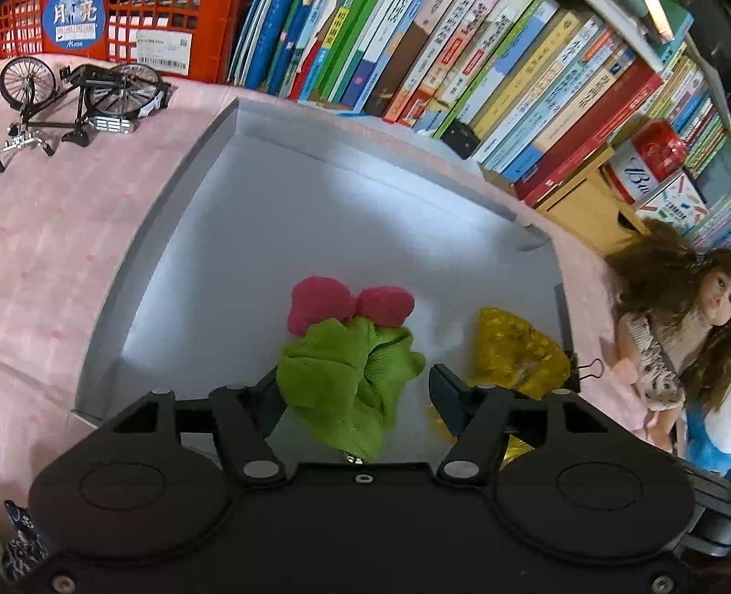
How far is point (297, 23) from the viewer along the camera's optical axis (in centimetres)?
21.3

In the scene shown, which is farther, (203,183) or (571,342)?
(571,342)

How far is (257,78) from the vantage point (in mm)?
261

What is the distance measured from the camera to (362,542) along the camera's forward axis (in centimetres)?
4.2

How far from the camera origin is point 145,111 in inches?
7.69

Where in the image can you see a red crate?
(136, 36)

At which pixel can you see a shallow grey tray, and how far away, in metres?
[256, 205], 0.210 metres

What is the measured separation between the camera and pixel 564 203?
0.35 m

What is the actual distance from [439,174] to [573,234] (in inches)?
9.52

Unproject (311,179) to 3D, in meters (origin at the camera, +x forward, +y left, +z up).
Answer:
(0.237, 0.037, 0.078)

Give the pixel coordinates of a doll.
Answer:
[675, 329]

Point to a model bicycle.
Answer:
(77, 105)

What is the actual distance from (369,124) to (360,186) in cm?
10.5

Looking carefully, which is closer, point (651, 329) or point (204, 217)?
point (204, 217)

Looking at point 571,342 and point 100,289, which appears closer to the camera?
point 100,289

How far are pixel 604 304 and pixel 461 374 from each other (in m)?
0.27

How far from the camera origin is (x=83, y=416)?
95 mm

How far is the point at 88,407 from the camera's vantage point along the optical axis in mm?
103

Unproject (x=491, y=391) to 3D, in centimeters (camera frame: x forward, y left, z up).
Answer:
(9.6, -3.9, -3.2)

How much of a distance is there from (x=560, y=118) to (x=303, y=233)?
0.980ft

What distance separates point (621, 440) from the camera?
5.6 centimetres
